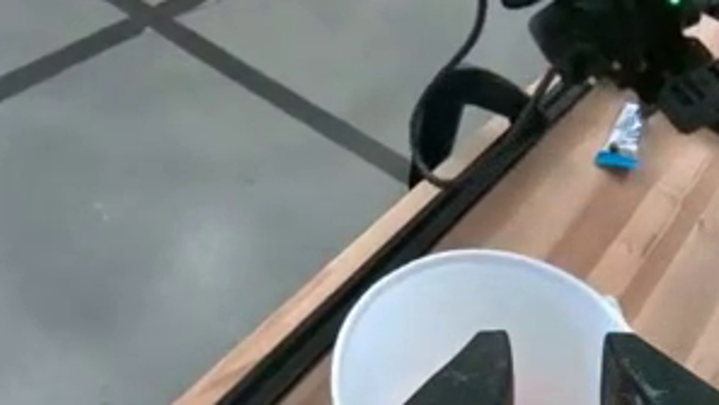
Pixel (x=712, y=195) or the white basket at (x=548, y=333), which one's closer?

The white basket at (x=548, y=333) is closer to the camera.

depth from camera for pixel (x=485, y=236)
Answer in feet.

1.8 ft or so.

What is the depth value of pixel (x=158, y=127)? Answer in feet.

I'd say 6.3 ft.

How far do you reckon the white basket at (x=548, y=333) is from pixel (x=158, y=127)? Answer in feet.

About 5.4 ft.

